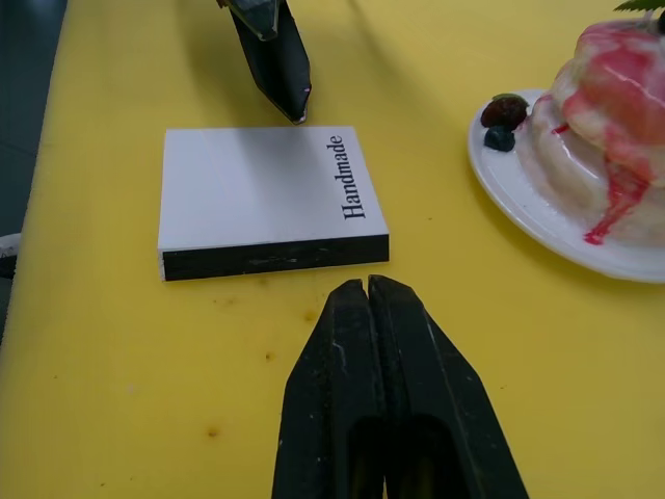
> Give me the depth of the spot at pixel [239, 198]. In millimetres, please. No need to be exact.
155
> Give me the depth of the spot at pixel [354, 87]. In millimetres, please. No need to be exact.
219
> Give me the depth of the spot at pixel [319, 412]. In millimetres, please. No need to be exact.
60
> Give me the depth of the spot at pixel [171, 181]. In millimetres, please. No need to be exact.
154
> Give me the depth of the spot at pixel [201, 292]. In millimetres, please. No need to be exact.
141
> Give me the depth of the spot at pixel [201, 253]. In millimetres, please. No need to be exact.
141
